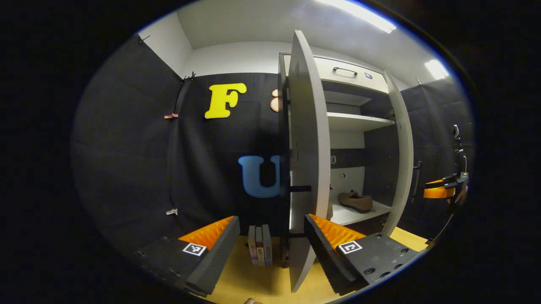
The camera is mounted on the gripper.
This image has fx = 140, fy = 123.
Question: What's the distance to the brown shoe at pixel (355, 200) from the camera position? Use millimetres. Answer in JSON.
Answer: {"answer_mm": 481}

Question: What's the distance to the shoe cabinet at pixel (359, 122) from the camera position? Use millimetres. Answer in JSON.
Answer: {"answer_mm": 477}

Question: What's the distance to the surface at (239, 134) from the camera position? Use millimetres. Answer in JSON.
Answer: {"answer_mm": 898}

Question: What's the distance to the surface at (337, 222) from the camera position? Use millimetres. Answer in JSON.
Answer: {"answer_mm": 405}

